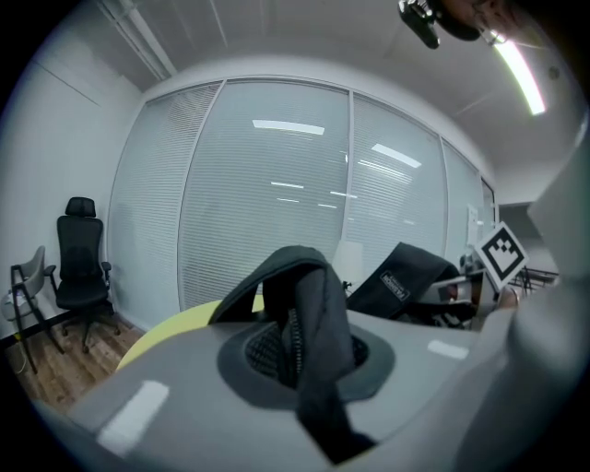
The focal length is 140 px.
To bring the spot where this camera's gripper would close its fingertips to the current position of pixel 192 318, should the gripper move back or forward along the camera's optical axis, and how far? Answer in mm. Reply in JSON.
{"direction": "forward", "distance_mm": 324}

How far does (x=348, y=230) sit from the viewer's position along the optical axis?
860 millimetres

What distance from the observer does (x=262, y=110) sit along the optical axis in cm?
80.9

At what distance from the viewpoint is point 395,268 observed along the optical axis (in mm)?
197

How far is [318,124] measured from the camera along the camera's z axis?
2.745ft

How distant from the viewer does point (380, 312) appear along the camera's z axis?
0.622 feet

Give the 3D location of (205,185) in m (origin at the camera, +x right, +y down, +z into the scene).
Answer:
(-0.609, -0.331, 0.792)

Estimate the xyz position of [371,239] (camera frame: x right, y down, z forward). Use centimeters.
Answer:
(49.9, 2.4, 87.6)

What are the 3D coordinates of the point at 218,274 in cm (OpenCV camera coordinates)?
(-51.0, 24.9, 80.7)

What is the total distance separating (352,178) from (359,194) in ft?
0.375

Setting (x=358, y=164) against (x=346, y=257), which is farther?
(x=358, y=164)

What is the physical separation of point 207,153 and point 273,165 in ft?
1.602

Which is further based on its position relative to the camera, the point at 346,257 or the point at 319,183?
the point at 319,183

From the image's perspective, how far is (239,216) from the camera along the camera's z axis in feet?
2.668

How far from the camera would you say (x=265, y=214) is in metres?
0.825

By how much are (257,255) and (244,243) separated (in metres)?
0.108

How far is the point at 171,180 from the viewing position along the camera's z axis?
2.516 ft

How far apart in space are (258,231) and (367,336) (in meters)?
0.808

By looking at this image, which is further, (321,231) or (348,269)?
(321,231)

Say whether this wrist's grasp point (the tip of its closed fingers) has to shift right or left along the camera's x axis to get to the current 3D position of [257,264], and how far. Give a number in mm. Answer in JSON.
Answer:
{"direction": "left", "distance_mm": 251}

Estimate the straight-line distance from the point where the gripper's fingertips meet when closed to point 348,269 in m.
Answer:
0.522

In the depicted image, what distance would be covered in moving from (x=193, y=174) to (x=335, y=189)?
38.26 inches

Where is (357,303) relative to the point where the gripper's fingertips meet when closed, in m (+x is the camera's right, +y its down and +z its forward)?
(0.101, 0.070, 0.116)

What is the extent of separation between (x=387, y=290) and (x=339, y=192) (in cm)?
76.5

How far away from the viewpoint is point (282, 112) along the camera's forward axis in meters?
0.819
